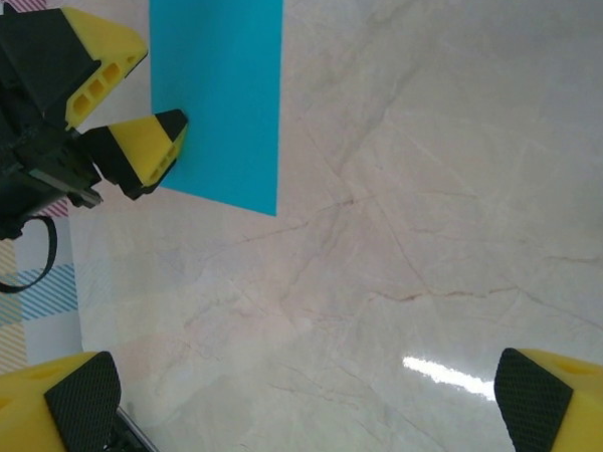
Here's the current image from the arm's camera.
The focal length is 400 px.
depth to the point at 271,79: 23.3 cm.
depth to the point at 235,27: 25.4 cm.
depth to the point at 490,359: 15.4 cm.
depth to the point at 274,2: 22.4 cm.
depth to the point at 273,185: 24.2 cm.
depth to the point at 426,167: 16.5 cm.
